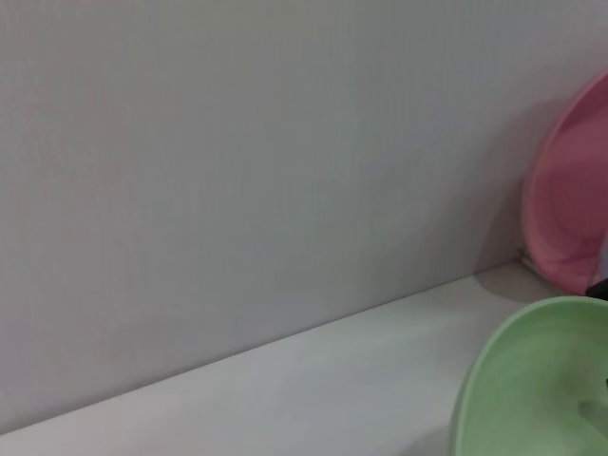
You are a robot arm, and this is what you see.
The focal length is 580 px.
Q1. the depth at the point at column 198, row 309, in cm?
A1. It's roughly 41.3 centimetres from the lens.

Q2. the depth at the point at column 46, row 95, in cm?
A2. It's roughly 29.3 centimetres from the lens.

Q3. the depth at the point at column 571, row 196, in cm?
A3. It's roughly 46.3 centimetres from the lens.

